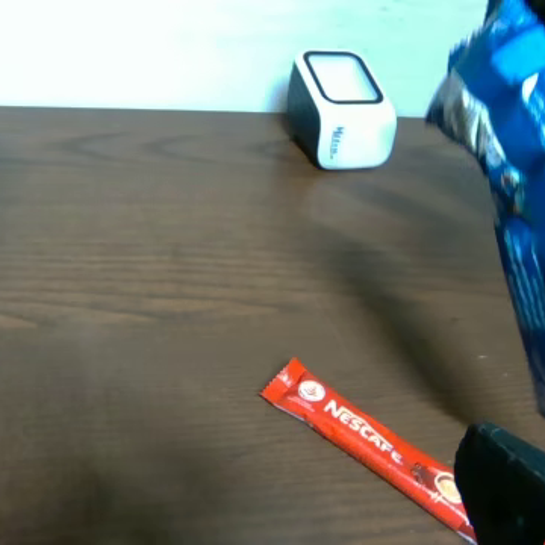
**Question:** What's the distance from my viewpoint to the long red snack wrapper at <295, 392>? Round it. Tell me briefly.
**Answer:** Maybe 28 cm.

**Question:** Depth estimate for the white barcode scanner at <342, 120>, please. Round it. Tell me briefly.
**Answer:** 48 cm or so.

**Question:** Does the long red snack wrapper at <295, 392> lie on the left-hand or right-hand side of the gripper? Tell me briefly.
**Answer:** For the long red snack wrapper at <295, 392>, it's right.

**Question:** Operator check: the white barcode scanner at <342, 120> left or right of TCP? Tell me briefly.
**Answer:** My answer: right.

